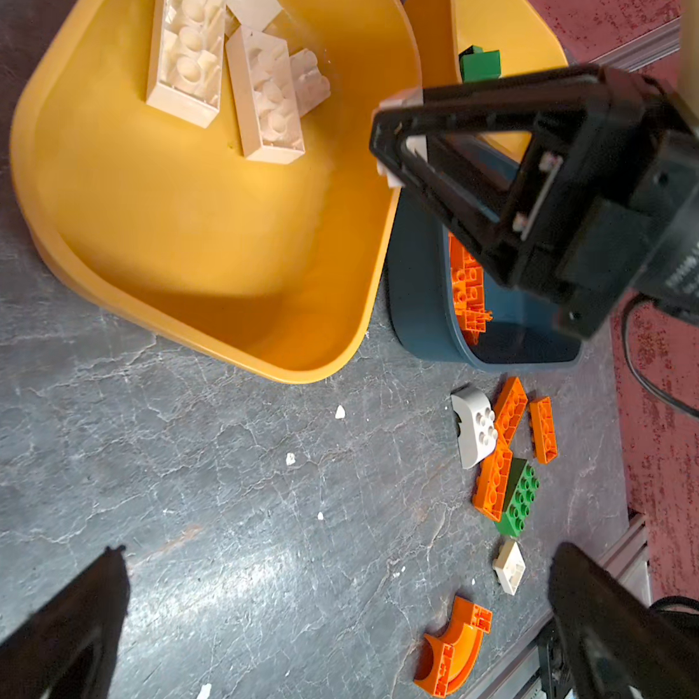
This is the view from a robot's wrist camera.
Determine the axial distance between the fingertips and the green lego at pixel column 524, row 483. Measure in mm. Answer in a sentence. The approach depth from the fingertips to the green lego at pixel column 524, row 483 is about 244mm.
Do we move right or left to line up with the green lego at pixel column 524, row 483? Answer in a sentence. To line up with the green lego at pixel column 524, row 483, the gripper must shift right.
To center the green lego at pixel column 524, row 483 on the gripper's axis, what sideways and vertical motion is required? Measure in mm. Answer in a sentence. Aligning the claw with the green lego at pixel column 524, row 483 in gripper coordinates takes 181mm to the right and 229mm down.
